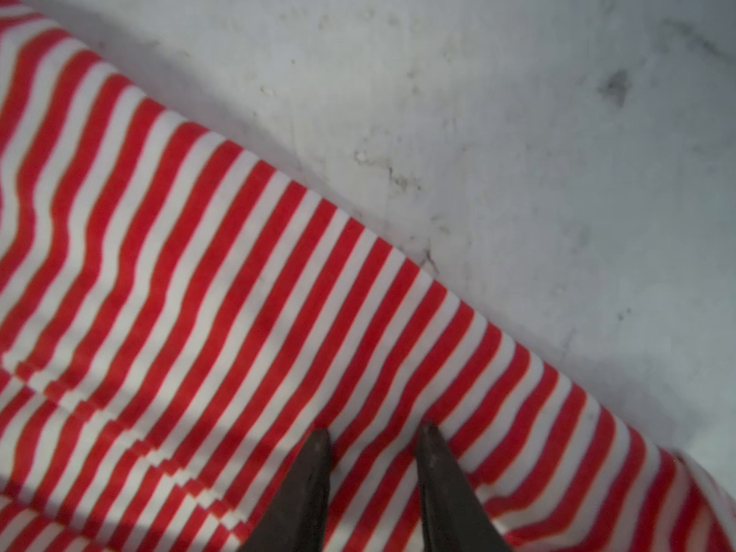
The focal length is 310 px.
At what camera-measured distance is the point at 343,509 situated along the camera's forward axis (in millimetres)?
90

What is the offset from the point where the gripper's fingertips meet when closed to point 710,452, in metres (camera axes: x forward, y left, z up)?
(0.000, -0.105, -0.003)

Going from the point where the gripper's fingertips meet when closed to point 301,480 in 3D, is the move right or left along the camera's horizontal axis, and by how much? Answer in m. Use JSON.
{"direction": "left", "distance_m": 0.017}

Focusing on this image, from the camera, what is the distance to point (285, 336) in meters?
0.09

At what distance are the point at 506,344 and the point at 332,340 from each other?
0.05 metres

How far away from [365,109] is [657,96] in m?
0.08

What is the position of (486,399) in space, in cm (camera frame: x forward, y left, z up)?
(8.4, -3.2, -3.1)

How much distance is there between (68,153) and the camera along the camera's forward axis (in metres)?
0.08

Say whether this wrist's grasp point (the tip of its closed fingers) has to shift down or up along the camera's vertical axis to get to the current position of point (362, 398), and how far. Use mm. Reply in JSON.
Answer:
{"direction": "up", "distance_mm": 17}

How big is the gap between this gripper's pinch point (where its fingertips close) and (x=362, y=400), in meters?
0.02

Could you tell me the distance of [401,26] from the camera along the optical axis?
0.08 m

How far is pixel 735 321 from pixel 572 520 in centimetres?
7.2

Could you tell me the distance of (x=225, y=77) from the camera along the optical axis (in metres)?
0.08

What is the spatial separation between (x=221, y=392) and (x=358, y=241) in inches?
2.15

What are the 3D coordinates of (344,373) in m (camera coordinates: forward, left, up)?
(0.086, 0.006, -0.025)

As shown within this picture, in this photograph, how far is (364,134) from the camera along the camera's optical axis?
0.08 metres

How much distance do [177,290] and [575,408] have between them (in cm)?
11.1

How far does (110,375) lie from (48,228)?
0.04 metres

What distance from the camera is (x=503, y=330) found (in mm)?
92

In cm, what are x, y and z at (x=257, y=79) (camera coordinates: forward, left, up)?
(8.2, 2.9, 4.9)

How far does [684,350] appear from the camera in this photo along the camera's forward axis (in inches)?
3.58

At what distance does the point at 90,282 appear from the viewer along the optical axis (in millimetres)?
86
